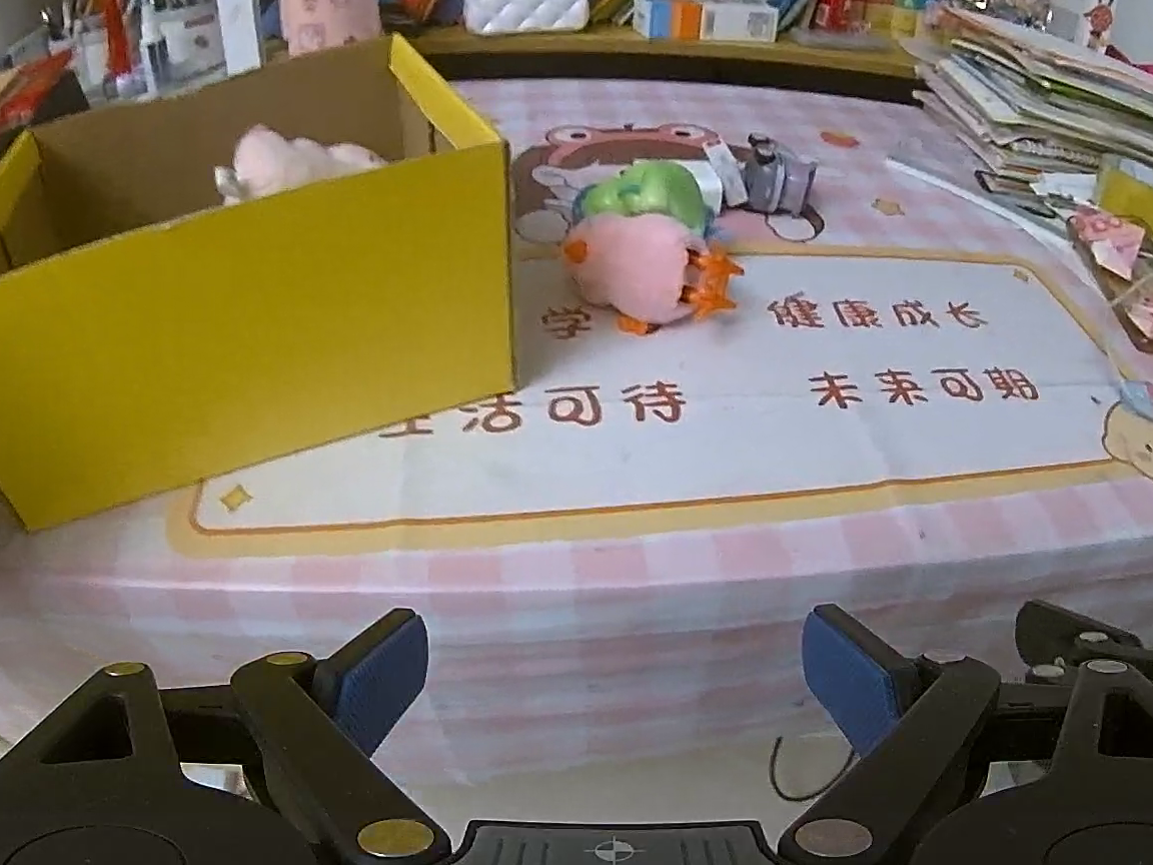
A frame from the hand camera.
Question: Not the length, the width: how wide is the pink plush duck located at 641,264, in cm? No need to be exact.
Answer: 6 centimeters

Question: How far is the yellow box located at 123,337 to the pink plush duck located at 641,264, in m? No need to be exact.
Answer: 0.24 meters

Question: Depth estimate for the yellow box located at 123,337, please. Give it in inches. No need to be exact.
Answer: 9 inches

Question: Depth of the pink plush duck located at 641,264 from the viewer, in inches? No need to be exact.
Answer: 14 inches

